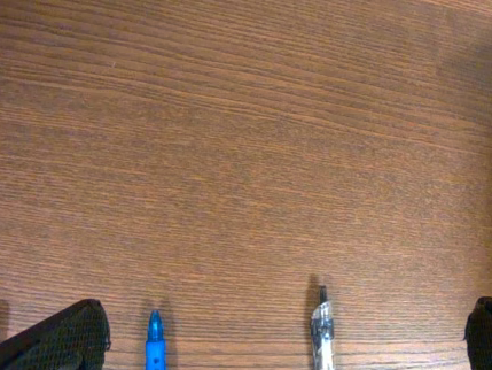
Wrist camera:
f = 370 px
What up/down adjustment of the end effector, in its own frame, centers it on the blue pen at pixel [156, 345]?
Down by 104 mm.

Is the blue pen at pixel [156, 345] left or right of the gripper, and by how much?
Left by 78 mm.

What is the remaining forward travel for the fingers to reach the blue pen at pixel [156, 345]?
81 mm.

